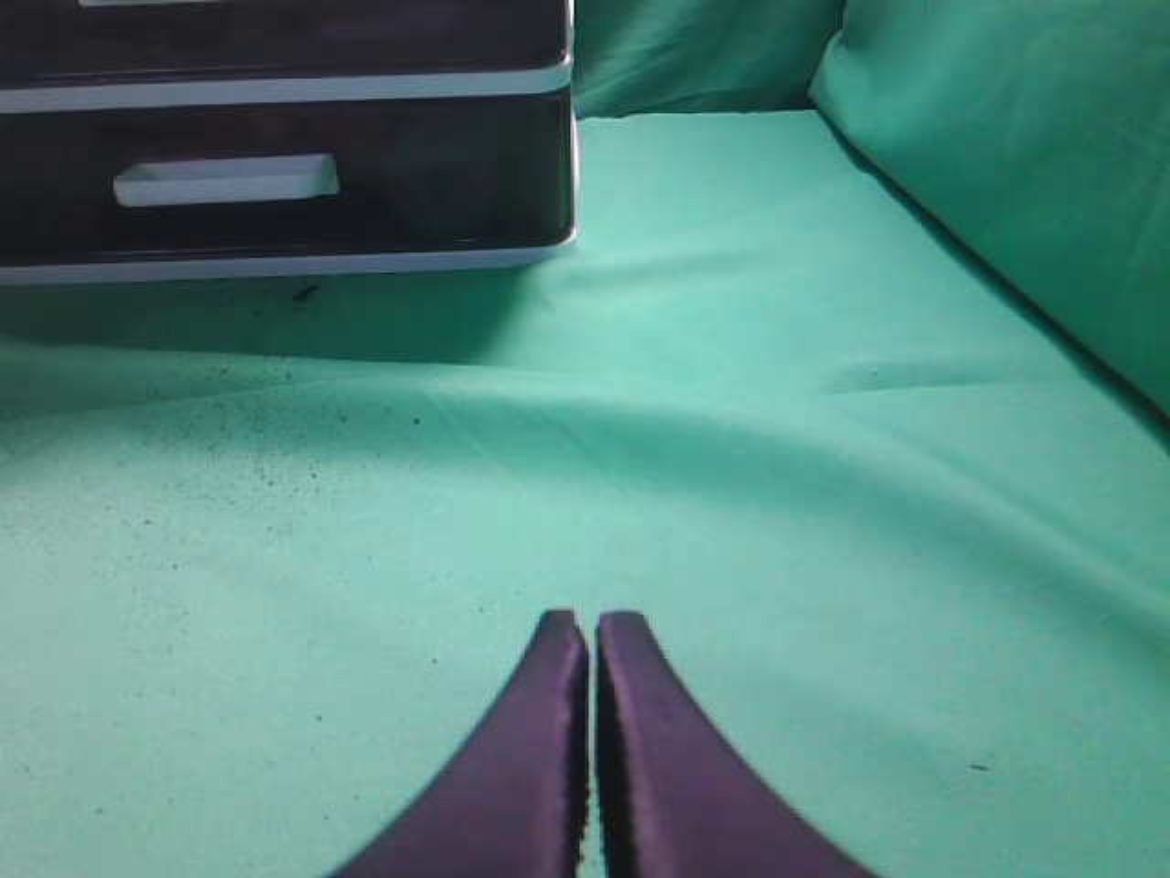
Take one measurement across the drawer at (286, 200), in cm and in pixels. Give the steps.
Real size ~ 7.8 cm
Edge pixels: (281, 104), (289, 256)
Apparent size = sqrt((289 - 281)**2 + (256 - 104)**2) = 152 px
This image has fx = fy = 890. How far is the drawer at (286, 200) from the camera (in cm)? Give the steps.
Depth = focal length * real size / apparent size = 890 * 7.8 / 152 = 45.7 cm
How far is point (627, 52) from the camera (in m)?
0.672
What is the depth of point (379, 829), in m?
0.239
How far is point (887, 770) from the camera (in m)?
0.246
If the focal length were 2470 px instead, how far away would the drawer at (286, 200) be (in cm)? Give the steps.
Depth = focal length * real size / apparent size = 2470 * 7.8 / 152 = 126.8 cm
